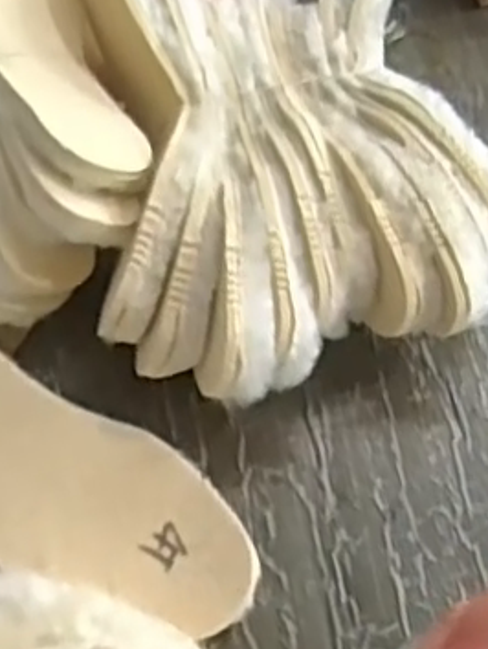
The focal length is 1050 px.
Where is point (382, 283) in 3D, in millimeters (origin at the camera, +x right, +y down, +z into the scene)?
(72, -21, 546)

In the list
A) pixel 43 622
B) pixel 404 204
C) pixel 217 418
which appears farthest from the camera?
pixel 217 418

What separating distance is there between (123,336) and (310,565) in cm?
15.1

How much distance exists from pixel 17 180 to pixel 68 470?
15.3 cm

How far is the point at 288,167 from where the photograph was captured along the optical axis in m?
0.56

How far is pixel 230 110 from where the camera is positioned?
59.3 cm

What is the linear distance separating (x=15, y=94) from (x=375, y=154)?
7.70 inches

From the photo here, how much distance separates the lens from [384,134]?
0.56 metres

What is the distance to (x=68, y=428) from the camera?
0.56 meters

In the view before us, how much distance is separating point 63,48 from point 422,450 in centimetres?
31.3

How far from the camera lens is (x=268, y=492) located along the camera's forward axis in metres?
0.57

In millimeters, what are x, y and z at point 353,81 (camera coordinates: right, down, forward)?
(63, -141, 597)

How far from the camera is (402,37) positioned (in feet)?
2.33

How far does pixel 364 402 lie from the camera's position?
1.947 ft

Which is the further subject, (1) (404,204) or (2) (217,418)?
(2) (217,418)

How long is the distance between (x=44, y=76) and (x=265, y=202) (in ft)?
0.49

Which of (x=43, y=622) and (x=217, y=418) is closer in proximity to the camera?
(x=43, y=622)

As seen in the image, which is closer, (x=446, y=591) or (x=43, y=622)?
(x=43, y=622)

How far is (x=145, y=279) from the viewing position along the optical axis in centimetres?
54.2

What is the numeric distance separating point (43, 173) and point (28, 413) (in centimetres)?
12.5

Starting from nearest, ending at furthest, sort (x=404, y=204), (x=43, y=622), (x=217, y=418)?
1. (x=43, y=622)
2. (x=404, y=204)
3. (x=217, y=418)

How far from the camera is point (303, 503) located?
56.7cm

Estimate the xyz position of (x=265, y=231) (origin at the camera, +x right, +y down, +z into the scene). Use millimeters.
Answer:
(11, -47, 536)
